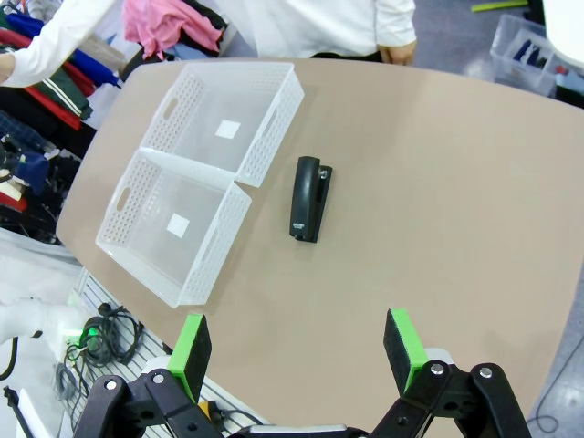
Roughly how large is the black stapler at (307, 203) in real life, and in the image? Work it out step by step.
Actual span ≈ 11.4 cm
Edges: (300, 240), (316, 158)
Span in pixels = √((316 − 300)² + (240 − 158)²) = 84 px
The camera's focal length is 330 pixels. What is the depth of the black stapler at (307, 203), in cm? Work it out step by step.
Distance from the camera = focal length × actual span / span in pixels = 330 × 11.4 / 84 = 44.8 cm
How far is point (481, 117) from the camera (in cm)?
41.6
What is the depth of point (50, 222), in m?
2.168
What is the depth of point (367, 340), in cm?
40.2
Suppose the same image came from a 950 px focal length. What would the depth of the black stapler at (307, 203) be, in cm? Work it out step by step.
Distance from the camera = focal length × actual span / span in pixels = 950 × 11.4 / 84 = 128.9 cm
